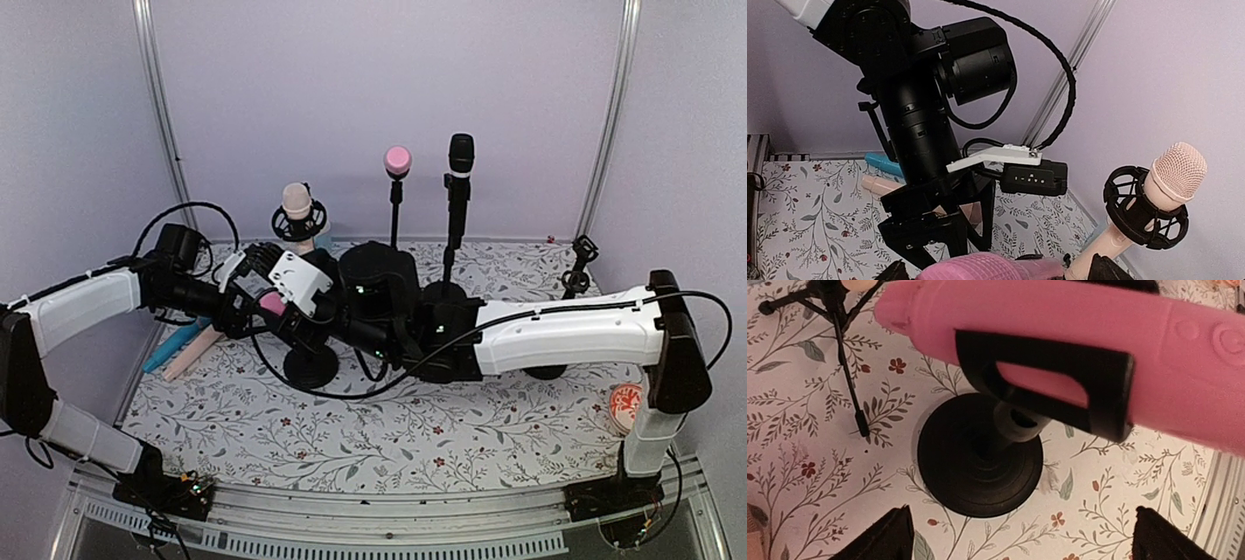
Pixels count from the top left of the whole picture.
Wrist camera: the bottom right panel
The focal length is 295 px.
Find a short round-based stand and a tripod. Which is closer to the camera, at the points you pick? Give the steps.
Short round-based stand: pixel (979, 455), depth ≈ 23.9 cm
Tripod: pixel (837, 323), depth ≈ 21.0 cm
Comparison: 21.0 < 23.9
Closer: tripod
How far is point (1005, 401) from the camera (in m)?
0.08
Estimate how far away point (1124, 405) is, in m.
0.06
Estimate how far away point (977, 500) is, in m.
0.23
